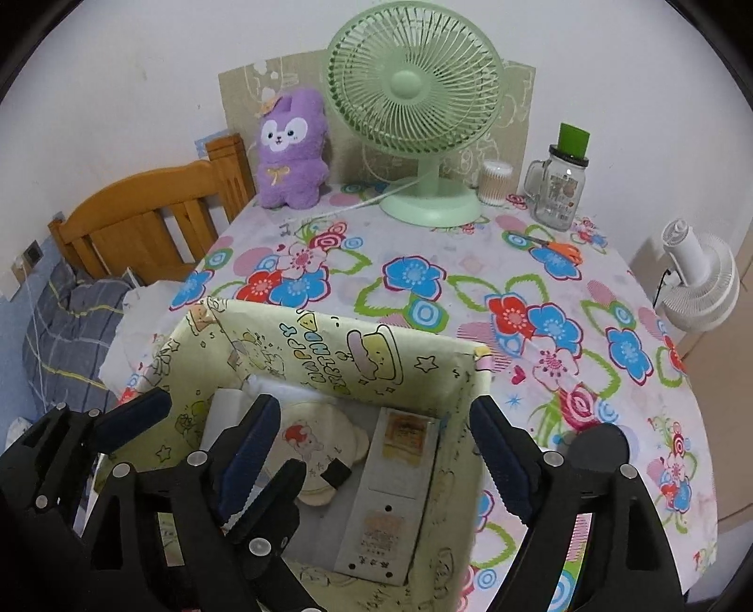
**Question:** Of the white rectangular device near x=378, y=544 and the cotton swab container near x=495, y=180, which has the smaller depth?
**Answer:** white rectangular device

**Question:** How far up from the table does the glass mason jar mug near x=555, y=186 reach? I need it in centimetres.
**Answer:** 12.6

